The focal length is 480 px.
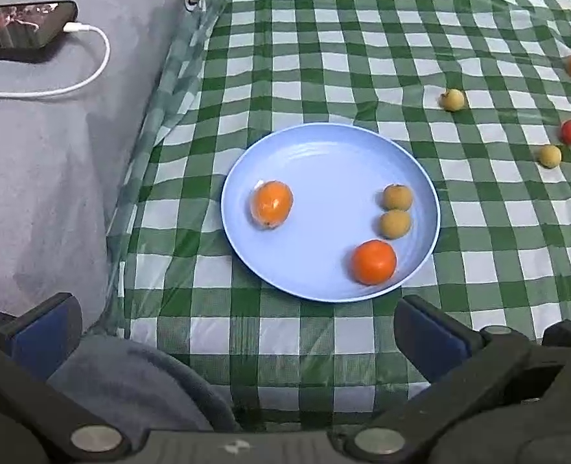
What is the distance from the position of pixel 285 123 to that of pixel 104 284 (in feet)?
0.796

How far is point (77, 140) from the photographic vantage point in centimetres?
34.3

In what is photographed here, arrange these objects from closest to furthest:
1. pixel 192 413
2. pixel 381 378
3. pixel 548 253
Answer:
pixel 192 413 → pixel 381 378 → pixel 548 253

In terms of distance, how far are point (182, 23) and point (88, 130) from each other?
10.72 inches

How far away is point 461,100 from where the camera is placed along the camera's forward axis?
0.520 metres

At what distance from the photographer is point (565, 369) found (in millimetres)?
79

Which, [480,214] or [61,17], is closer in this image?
[61,17]

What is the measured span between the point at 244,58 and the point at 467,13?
347 mm

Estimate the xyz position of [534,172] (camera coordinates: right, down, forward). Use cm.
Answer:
(27.4, -5.8, 47.6)

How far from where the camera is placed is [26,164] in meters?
0.303

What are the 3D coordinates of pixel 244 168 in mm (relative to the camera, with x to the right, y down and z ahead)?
(-39, -59, 448)

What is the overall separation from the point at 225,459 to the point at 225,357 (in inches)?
12.86

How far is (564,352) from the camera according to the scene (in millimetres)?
89

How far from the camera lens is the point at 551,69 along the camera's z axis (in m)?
0.568

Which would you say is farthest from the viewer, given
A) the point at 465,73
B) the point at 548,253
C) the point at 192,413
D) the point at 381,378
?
the point at 465,73

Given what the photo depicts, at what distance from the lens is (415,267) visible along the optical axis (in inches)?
15.26

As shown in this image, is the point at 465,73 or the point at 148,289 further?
the point at 465,73

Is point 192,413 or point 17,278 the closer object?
point 17,278

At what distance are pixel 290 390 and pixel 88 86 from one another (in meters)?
0.294

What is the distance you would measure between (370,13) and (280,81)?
0.207 metres

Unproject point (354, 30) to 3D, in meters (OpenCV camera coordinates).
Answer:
(0.096, -0.267, 0.603)

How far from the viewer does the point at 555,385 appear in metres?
0.074

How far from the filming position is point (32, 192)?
0.983 feet
